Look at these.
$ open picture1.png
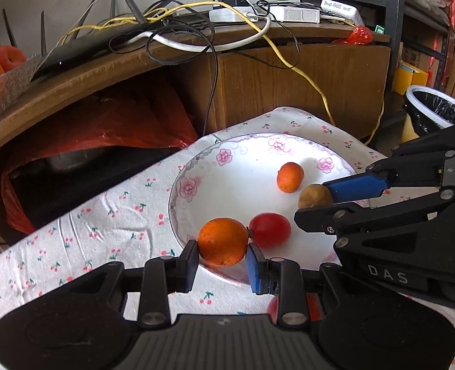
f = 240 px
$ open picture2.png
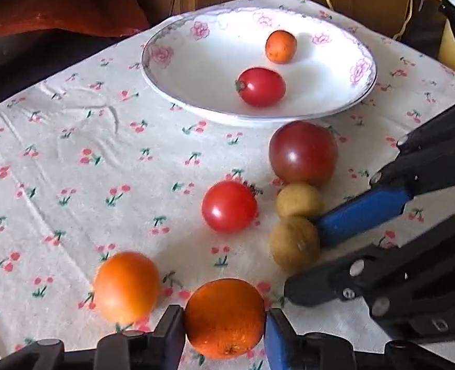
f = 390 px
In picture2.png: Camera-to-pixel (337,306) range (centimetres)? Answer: 17.8
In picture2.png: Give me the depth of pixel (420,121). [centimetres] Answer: 28.2
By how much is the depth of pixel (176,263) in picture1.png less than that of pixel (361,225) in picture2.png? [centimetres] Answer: 7.2
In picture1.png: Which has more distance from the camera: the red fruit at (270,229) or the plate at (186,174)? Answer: plate
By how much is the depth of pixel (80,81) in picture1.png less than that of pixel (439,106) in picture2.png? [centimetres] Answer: 9.7
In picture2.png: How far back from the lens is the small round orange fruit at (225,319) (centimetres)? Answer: 13.9
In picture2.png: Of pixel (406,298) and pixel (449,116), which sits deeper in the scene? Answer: pixel (449,116)
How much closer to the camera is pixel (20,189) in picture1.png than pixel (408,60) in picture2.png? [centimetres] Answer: 8.7
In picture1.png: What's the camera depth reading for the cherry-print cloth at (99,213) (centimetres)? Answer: 23.5
